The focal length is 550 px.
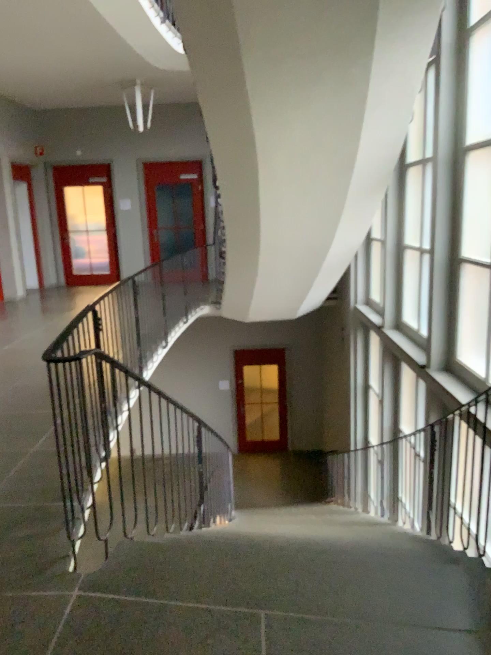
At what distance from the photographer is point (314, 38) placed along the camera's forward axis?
10.4 feet

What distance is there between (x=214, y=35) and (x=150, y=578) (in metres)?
2.92

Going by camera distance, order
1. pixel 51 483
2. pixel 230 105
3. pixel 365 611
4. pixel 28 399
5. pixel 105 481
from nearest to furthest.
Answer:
pixel 365 611 < pixel 105 481 < pixel 51 483 < pixel 230 105 < pixel 28 399

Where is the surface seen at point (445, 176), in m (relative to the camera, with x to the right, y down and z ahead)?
(1.63, -1.17, 4.46)

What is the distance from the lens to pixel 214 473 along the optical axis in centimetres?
460

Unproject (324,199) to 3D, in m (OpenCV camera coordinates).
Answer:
(0.71, -1.07, 4.87)

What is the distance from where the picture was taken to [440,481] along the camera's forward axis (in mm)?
3408

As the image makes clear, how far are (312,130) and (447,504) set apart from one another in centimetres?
266

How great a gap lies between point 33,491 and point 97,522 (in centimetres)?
52

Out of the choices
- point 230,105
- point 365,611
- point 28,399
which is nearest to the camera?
point 365,611

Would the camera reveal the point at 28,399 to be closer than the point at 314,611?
No

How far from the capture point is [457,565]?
2240 mm

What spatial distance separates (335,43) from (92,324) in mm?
2180

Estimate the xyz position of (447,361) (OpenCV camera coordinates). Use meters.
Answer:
(1.72, 0.34, 4.64)

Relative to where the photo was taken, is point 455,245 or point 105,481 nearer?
point 105,481

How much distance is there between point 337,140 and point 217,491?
2965mm

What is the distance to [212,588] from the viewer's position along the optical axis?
6.86 ft

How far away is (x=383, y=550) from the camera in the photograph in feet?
8.11

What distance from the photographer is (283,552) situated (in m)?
2.38

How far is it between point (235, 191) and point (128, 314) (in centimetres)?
139

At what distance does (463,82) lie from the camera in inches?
166

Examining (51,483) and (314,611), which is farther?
(51,483)

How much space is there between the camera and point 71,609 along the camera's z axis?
6.64 ft
